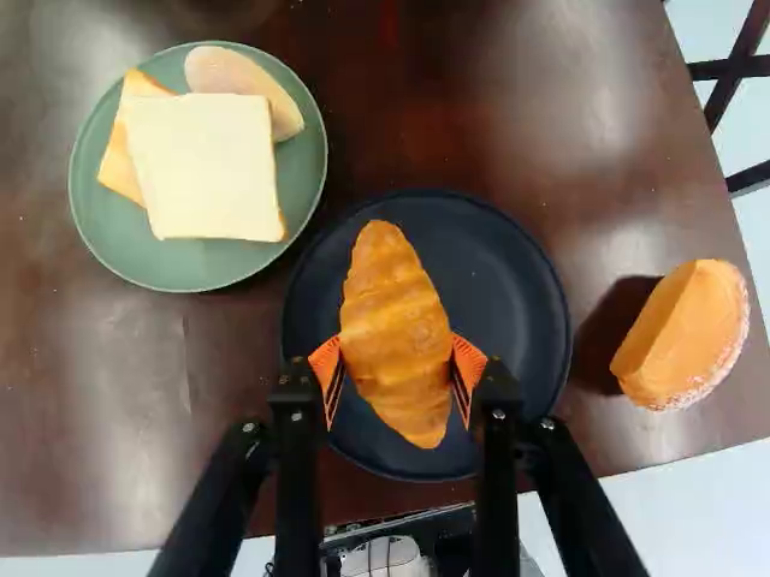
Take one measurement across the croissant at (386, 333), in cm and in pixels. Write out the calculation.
True size ≈ 6.2 cm
Endpoints: (341, 333), (450, 335)
Size in the image = √((450 − 341)² + (335 − 333)²) = 109 px
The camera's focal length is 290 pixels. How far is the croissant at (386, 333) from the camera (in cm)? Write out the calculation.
Depth = focal length × true size / size in the image = 290 × 6.2 / 109 = 16.5 cm
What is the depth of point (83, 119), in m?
0.296
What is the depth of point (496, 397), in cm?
12.5
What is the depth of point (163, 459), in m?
0.261
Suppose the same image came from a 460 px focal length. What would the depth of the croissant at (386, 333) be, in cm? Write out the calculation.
Depth = focal length × true size / size in the image = 460 × 6.2 / 109 = 26.2 cm
